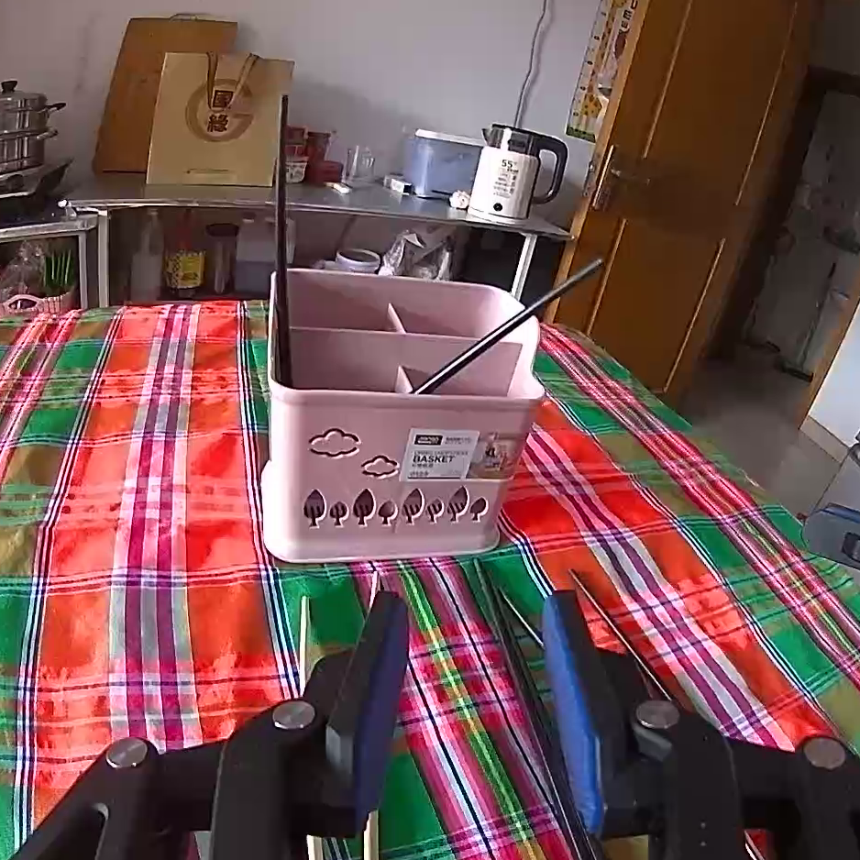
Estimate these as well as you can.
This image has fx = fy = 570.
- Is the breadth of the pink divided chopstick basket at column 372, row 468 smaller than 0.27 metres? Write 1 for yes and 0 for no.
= 1
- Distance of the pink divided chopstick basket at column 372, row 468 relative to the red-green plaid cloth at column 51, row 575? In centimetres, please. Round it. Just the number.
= 20
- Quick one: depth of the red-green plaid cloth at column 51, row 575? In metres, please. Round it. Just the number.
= 0.24
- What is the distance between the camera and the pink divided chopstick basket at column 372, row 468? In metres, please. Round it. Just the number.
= 0.30
